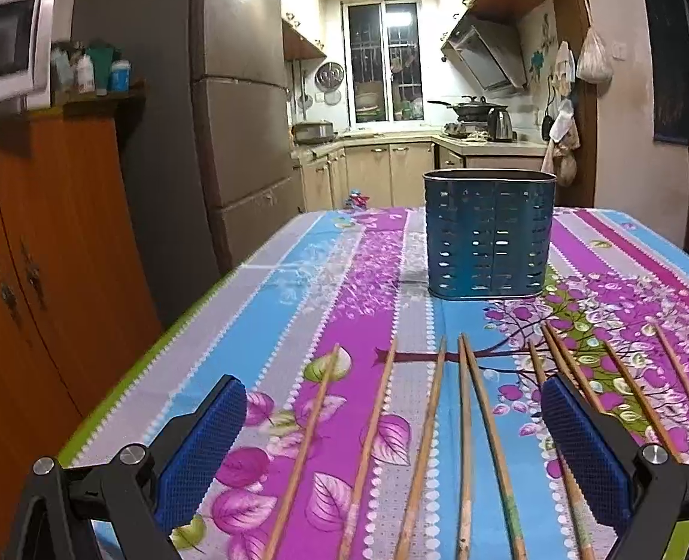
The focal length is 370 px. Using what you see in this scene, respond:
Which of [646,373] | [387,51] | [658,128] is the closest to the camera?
[646,373]

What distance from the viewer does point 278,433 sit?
26.3 centimetres

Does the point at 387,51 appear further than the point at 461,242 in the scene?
Yes

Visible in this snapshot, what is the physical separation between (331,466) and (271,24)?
4.426 feet

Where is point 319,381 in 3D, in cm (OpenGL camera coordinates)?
(-2.3, -8.9, -31.6)

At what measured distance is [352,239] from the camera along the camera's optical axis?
64.6cm

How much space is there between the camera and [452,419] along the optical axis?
253 millimetres

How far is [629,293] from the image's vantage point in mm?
361

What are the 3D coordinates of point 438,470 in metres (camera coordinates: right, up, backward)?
(0.058, -0.126, -0.214)

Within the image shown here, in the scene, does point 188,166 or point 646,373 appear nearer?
point 646,373

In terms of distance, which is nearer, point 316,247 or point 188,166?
point 316,247

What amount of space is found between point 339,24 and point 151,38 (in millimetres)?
2928

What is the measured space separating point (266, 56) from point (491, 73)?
1872 mm

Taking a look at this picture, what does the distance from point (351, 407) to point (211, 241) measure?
79.8cm

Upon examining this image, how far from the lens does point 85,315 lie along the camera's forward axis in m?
0.713

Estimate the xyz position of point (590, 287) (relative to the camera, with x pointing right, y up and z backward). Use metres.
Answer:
(0.310, -0.011, -0.393)

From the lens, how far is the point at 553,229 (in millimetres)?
601

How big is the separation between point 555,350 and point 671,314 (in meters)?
0.186

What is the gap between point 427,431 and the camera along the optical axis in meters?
0.242

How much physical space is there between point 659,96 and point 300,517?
81.36 inches

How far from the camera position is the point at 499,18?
1.782 meters

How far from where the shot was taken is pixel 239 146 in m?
0.980

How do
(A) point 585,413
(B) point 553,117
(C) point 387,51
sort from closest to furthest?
(A) point 585,413
(B) point 553,117
(C) point 387,51
